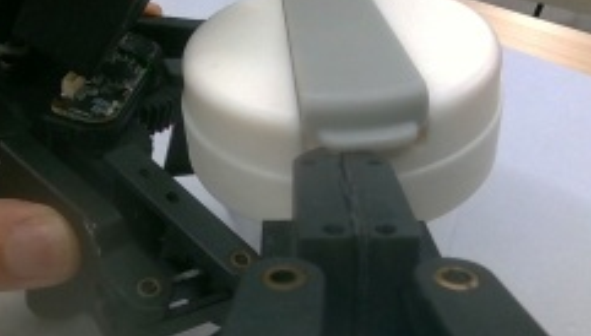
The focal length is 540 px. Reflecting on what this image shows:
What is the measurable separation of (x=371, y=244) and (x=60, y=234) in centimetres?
6.9

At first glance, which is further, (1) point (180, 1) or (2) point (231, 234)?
(1) point (180, 1)

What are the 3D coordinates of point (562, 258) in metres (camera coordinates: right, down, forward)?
(0.109, 0.037, 0.220)

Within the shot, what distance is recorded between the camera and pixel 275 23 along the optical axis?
13.1 centimetres

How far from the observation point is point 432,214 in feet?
0.345

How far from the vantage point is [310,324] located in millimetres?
61

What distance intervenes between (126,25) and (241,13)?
0.030 meters

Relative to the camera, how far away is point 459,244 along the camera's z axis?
0.229 metres

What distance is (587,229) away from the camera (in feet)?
0.759

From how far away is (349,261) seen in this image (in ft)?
0.252

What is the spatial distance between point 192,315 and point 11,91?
7.0cm

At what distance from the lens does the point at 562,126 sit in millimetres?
289

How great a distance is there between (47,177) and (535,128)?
0.837ft

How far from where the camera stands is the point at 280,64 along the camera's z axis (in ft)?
0.359

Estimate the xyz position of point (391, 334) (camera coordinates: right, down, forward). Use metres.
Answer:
(0.014, 0.025, 0.081)

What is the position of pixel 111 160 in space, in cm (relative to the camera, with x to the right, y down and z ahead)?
(-4.4, -0.2, 12.7)

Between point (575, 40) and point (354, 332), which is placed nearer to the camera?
point (354, 332)

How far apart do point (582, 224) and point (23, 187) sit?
0.720ft

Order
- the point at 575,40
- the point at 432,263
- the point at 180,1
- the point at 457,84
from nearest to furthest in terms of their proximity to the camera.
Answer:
the point at 432,263 < the point at 457,84 < the point at 575,40 < the point at 180,1

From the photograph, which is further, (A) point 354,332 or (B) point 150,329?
(B) point 150,329

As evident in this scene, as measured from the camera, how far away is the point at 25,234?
10.8 centimetres

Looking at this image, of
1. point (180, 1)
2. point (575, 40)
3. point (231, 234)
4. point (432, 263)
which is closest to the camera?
point (432, 263)

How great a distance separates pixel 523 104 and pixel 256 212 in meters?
0.247
